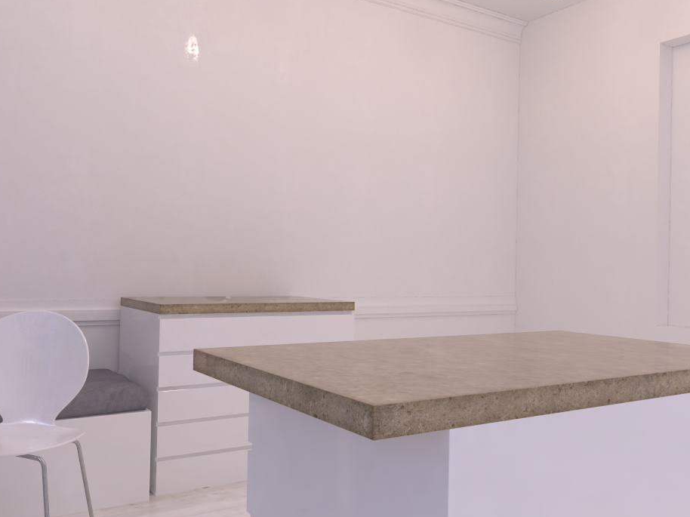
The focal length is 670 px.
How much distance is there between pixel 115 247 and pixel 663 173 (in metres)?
3.35

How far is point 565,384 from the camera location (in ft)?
3.52

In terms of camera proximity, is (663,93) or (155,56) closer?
(155,56)

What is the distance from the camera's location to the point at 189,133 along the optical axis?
147 inches

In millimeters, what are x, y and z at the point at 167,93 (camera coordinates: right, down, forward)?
(-976, -908, 3674)

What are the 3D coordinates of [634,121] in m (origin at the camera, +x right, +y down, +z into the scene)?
(1.88, -0.89, 4.37)

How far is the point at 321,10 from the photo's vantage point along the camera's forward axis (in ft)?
13.8

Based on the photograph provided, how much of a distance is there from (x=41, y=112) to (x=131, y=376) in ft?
4.55

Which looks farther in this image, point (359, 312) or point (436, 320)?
point (436, 320)

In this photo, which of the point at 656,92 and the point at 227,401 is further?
the point at 656,92

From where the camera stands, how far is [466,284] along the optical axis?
4.89 m

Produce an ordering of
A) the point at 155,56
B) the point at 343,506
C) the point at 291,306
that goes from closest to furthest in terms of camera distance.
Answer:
the point at 343,506, the point at 291,306, the point at 155,56

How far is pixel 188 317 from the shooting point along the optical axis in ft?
9.97

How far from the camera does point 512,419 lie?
1007 millimetres

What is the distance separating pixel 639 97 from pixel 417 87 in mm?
1435

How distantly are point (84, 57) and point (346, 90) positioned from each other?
1.61 m

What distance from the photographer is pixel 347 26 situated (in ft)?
14.2

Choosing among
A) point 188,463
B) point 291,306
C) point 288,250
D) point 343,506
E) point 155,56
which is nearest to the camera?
point 343,506

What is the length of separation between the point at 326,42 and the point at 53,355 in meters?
2.68

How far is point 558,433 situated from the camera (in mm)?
1063

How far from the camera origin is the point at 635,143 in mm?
4358

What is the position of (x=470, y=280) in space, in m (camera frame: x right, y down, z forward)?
(0.92, 0.16, 4.92)

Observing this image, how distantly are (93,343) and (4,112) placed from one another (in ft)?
4.01
